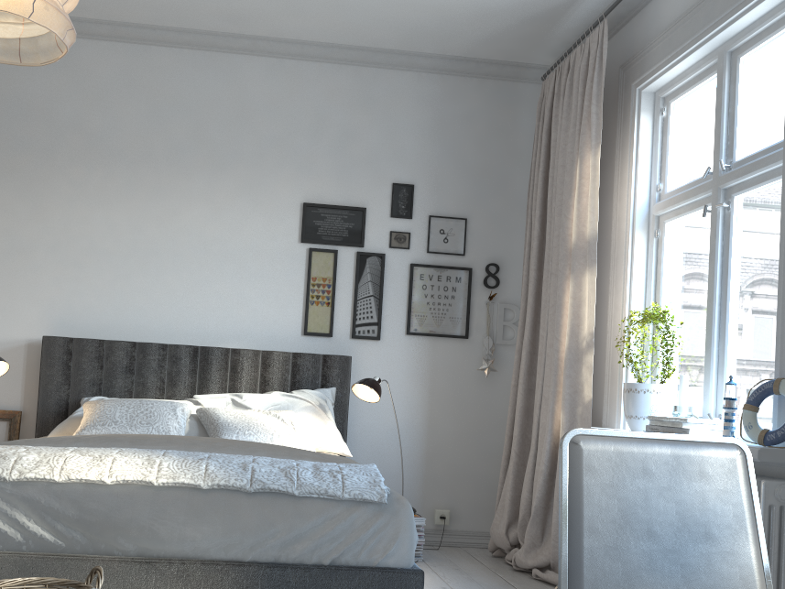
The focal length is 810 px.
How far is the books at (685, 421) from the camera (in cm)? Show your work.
Edges: (649, 421), (721, 422)
Real size ≈ 27.8 cm
Size in pixels = √((721 - 649)² + (422 - 421)²) = 72 px
Depth = focal length × real size / size in pixels = 810 × 27.8 / 72 = 312.8 cm
